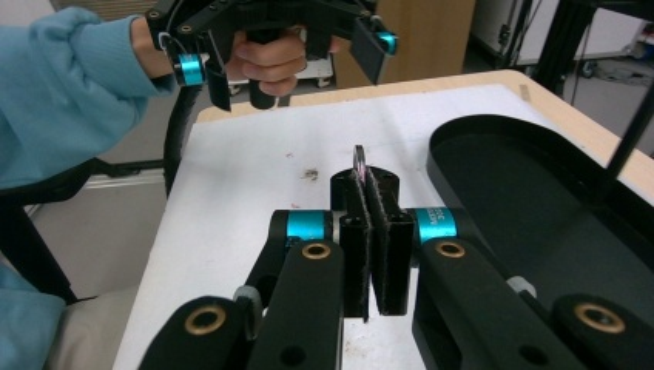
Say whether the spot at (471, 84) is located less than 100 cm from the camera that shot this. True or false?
True.
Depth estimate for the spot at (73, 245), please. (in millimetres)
Somewhere near 1290 mm.
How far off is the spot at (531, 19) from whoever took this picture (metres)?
I'd estimate 1.132 m.
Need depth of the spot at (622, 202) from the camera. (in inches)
The camera is 12.2 in from the spot at (622, 202).
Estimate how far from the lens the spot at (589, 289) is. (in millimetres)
That's 266 mm.
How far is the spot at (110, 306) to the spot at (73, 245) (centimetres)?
That's roughly 108.8 cm.
